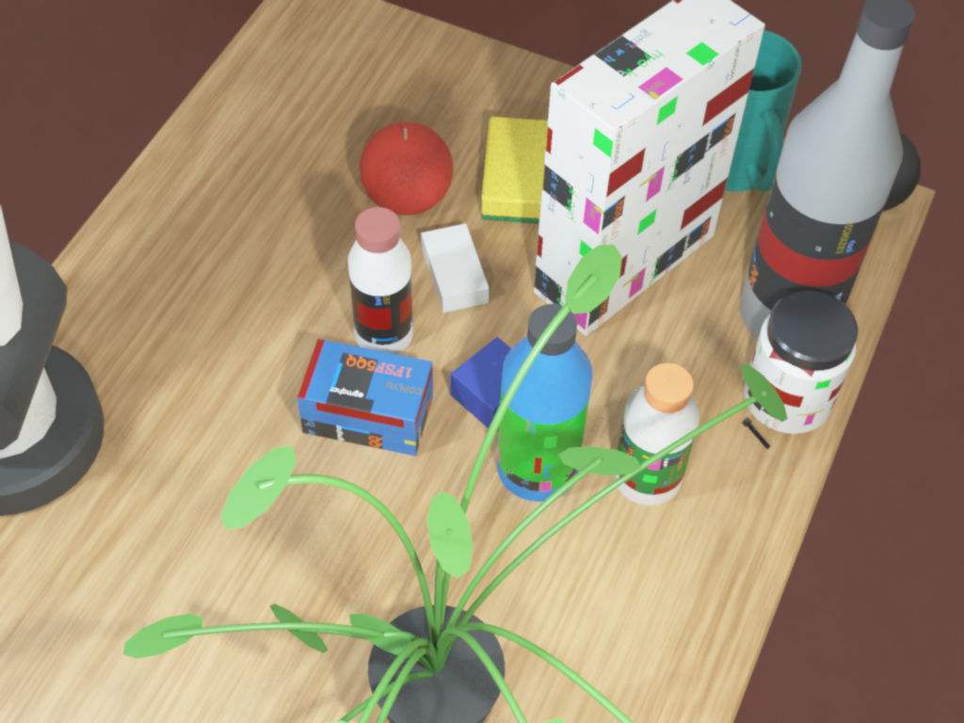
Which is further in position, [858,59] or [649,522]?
[649,522]

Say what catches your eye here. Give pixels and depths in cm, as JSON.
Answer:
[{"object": "bottle", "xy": [543, 408], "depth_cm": 91.6}, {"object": "box", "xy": [366, 396], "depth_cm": 100.4}]

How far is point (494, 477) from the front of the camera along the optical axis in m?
1.026

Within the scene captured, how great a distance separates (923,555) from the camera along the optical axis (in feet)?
6.676

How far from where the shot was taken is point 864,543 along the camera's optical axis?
204.3 cm

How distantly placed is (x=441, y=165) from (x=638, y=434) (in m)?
0.290

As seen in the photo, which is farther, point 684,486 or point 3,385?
point 684,486

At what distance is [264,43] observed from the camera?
1.260 metres

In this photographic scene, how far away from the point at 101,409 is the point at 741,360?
1.531 feet

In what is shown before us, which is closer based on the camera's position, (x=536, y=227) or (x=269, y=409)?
(x=269, y=409)

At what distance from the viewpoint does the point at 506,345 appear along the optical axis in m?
1.051

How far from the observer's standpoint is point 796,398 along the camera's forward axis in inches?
39.67

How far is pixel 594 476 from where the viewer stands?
3.373 ft

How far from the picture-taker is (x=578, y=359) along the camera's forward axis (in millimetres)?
911

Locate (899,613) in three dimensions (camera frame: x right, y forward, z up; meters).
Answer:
(0.567, 1.985, -0.342)

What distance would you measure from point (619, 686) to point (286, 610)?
0.238m

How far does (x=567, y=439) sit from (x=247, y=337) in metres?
0.276

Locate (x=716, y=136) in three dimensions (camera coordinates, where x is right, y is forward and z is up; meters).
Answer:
(0.165, 1.029, 0.159)
